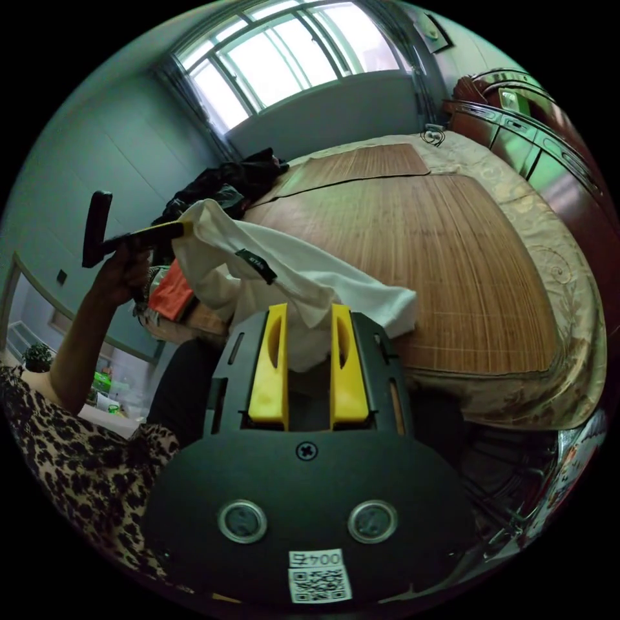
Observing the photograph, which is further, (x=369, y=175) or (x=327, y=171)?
(x=327, y=171)

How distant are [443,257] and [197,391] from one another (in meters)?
0.859

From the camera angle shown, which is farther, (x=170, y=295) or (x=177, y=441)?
(x=170, y=295)

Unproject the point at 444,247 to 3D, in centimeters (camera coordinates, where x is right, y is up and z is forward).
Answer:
(39.2, 19.9, 41.7)

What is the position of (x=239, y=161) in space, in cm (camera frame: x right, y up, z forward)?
(-59.3, 129.3, 112.3)

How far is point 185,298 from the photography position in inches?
27.66

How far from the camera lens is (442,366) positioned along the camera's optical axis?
292 millimetres

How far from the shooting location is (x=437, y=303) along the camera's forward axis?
35.6 cm

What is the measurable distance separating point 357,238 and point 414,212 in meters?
0.253

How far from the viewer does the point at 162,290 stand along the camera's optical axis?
793 millimetres

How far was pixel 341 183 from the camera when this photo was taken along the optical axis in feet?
2.677

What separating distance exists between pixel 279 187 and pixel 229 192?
14.45 inches

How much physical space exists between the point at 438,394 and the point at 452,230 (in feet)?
1.613

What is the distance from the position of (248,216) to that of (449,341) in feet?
4.034

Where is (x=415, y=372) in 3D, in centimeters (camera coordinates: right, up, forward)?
(20.7, -11.3, 30.9)

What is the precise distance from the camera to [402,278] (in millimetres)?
423

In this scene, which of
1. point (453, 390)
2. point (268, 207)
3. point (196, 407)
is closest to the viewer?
point (453, 390)

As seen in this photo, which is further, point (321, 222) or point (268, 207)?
point (268, 207)

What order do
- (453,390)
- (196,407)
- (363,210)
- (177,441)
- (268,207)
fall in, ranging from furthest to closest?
(268,207) > (363,210) > (196,407) > (177,441) > (453,390)

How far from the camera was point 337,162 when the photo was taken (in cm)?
104.9

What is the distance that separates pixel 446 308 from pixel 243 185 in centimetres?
144.7

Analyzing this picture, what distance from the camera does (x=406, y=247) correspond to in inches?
18.31

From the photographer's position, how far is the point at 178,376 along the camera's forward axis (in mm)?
506
